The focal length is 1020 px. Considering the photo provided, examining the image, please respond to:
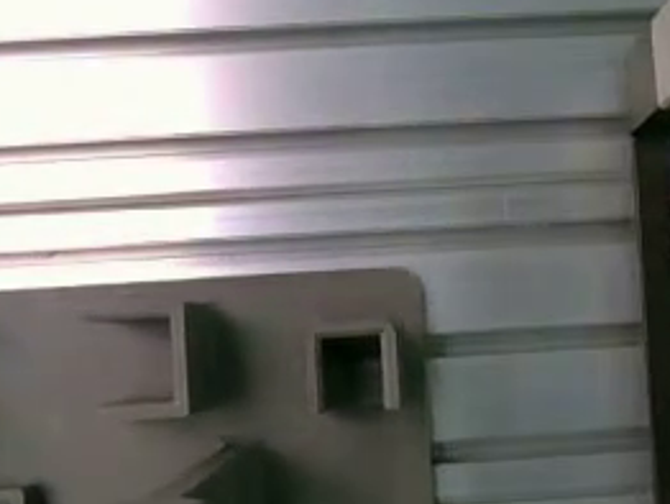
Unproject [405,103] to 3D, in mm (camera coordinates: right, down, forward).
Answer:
(27, -56, 385)

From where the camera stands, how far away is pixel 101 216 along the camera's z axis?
392 mm

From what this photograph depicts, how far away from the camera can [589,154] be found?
1.242 ft

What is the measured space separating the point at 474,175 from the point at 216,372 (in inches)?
4.75

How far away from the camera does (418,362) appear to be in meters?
0.374

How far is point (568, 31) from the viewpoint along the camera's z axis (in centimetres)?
38.2

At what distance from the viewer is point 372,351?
359mm

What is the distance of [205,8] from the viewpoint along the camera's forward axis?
39.3cm

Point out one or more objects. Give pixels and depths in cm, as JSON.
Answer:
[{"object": "grey tray", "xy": [147, 400], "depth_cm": 37.3}]

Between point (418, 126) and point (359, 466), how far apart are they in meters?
0.129

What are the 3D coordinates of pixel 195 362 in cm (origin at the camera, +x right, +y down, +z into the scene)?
(-4.7, 3.8, 35.2)

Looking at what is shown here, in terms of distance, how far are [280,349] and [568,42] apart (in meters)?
0.159

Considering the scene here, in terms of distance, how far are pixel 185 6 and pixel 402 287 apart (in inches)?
5.29

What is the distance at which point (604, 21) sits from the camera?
0.381m

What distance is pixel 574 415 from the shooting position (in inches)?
14.68
